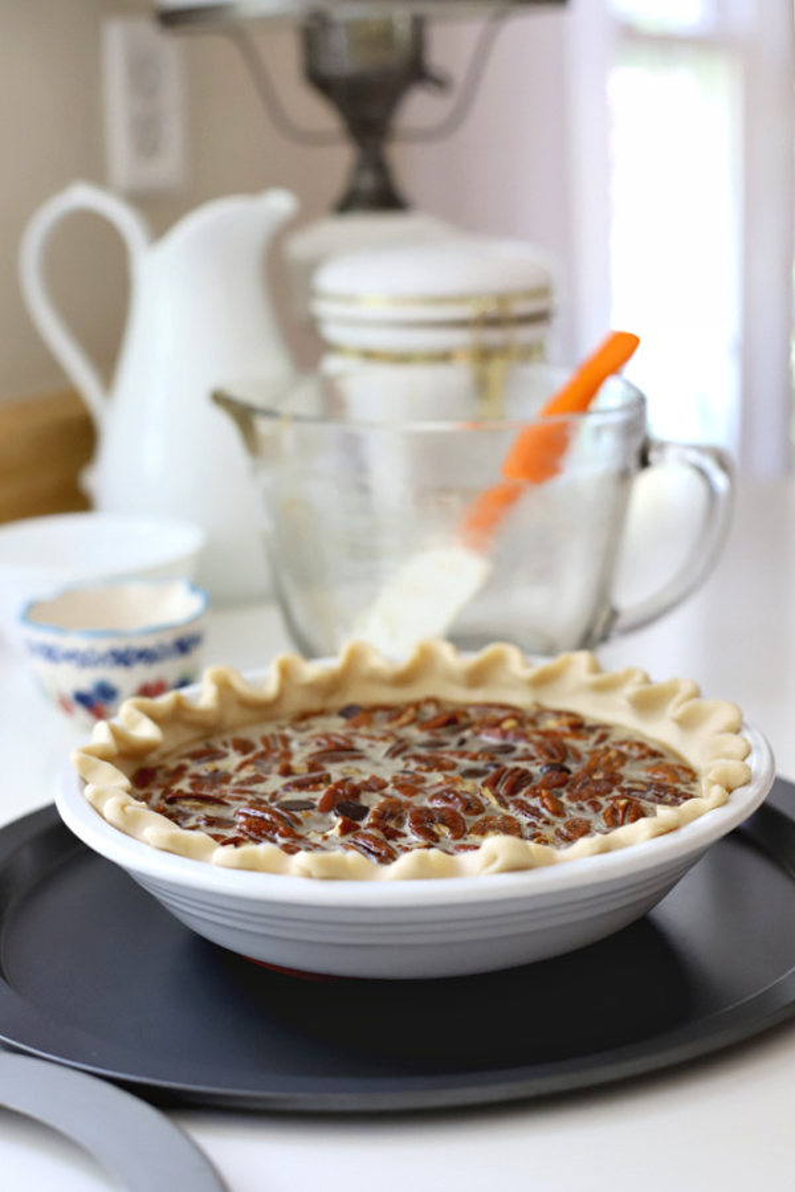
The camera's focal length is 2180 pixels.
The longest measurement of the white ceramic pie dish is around 8.8 inches.
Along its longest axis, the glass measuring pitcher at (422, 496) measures 9.1 inches.
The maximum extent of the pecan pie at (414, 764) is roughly 9.7 inches.
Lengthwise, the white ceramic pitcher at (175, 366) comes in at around 9.2 inches.
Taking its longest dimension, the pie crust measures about 10.4 inches.
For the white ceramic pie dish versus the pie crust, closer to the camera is the white ceramic pie dish.
